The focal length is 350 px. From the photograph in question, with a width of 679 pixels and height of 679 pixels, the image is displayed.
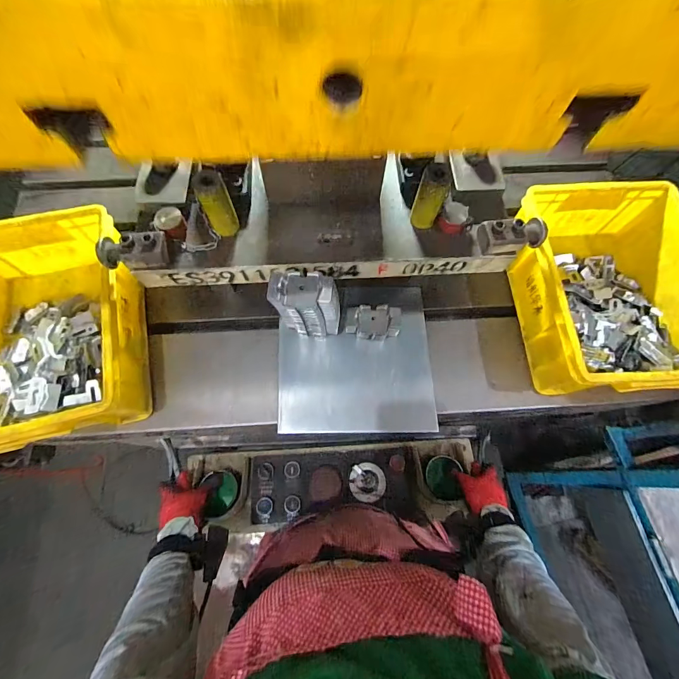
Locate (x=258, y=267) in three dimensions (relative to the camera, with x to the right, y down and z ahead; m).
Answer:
(-0.123, -0.110, 0.540)

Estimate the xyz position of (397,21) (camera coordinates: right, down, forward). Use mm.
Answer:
(26, -142, 158)

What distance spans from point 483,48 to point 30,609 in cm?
224.7

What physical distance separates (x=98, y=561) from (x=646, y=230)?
7.196 ft

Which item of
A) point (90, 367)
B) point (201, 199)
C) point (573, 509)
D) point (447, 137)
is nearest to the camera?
point (447, 137)

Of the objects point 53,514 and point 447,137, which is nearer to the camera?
point 447,137

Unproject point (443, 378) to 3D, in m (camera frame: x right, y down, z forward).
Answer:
(0.190, 0.071, 0.646)

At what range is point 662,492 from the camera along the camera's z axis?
826mm

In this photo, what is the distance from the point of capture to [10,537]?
145.9 centimetres

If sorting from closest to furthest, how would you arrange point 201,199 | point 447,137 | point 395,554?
point 447,137, point 395,554, point 201,199

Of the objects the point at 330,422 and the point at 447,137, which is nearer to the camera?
the point at 447,137

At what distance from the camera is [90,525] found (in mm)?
1529

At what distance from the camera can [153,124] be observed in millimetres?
198

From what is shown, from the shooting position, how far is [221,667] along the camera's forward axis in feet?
0.77

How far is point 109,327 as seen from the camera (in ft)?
1.64

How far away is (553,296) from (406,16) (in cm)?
49.6

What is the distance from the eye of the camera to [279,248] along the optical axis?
21.25 inches

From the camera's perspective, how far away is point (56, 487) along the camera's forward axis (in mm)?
1488

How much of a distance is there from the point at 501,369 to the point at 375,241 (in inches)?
12.25

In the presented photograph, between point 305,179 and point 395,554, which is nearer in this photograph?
point 395,554

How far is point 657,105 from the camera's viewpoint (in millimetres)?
208

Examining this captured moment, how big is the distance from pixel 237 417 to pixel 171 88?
51.1 cm

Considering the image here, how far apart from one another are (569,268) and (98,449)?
1.81 meters
